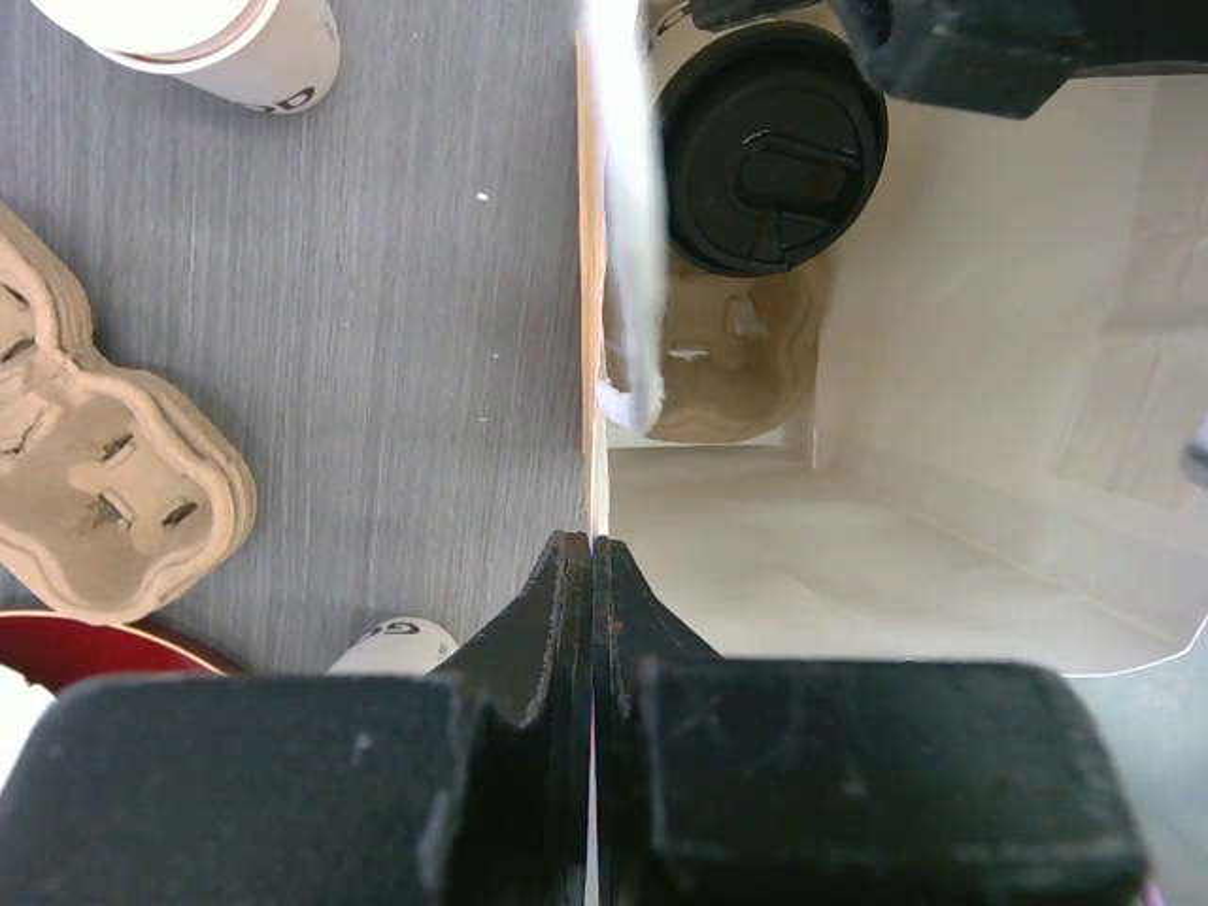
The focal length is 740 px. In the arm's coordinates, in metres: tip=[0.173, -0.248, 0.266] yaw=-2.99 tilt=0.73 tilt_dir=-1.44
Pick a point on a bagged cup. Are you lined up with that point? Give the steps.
Bagged cup: at (267, 55)
Going straight down, the gripper lands at: (581, 423)
Error right in the picture ≈ -0.121 m
Error up in the picture ≈ 0.151 m
Picture right, in the arm's axes = (cos(yaw), sin(yaw)) = (cos(-2.99), sin(-2.99)) = (-0.989, -0.151)
Picture up, in the arm's axes = (-sin(yaw), cos(yaw)) = (0.151, -0.989)
Move = error right * picture right + error up * picture up = -0.121 * (-0.989, -0.151) + 0.151 * (0.151, -0.989) = (0.142, -0.131) m
New position = tip + move = (0.173, -0.248) + (0.142, -0.131) = (0.315, -0.379) m
Distance to move = sqrt(0.142^2 + (-0.131)^2) = 0.193 m
Lined up (within 0.02 m)? 0.193 >= 0.02, so no
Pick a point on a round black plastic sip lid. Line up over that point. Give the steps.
Round black plastic sip lid: at (774, 121)
Going straight down, the gripper lands at: (581, 423)
Error right in the picture ≈ 0.063 m
Error up in the picture ≈ 0.115 m
Picture right, in the arm's axes = (cos(yaw), sin(yaw)) = (cos(-2.99), sin(-2.99)) = (-0.989, -0.151)
Picture up, in the arm's axes = (-sin(yaw), cos(yaw)) = (0.151, -0.989)
Move = error right * picture right + error up * picture up = 0.063 * (-0.989, -0.151) + 0.115 * (0.151, -0.989) = (-0.045, -0.123) m
New position = tip + move = (0.173, -0.248) + (-0.045, -0.123) = (0.128, -0.371) m
Distance to move = sqrt((-0.045)^2 + (-0.123)^2) = 0.131 m
Already lined up (within 0.02 m)? 0.131 >= 0.02, so no
